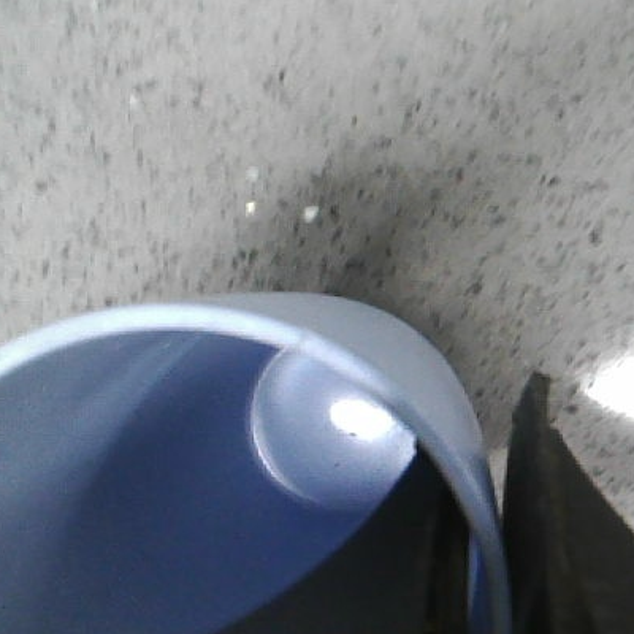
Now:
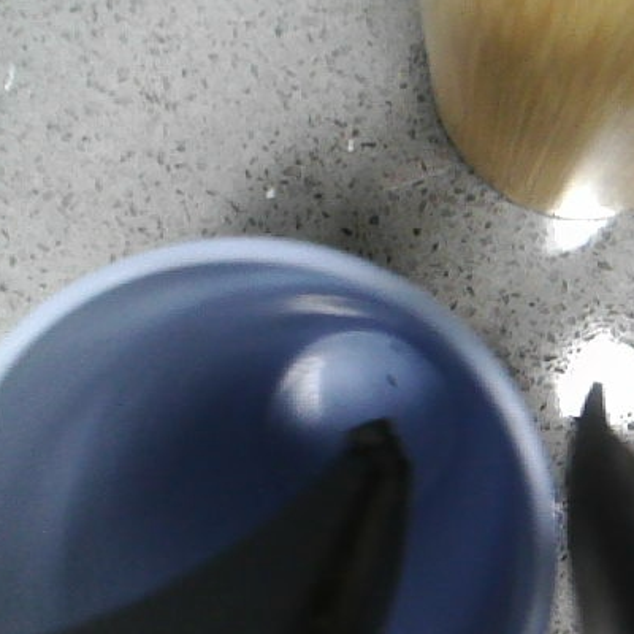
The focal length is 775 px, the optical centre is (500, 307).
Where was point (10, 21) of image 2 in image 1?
out of view
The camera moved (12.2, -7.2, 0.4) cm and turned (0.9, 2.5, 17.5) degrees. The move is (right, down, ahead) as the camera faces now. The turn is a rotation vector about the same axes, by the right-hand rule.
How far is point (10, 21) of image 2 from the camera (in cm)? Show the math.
Same point in image 1: out of view, so can't triangulate
Depth ~ 20.2 cm
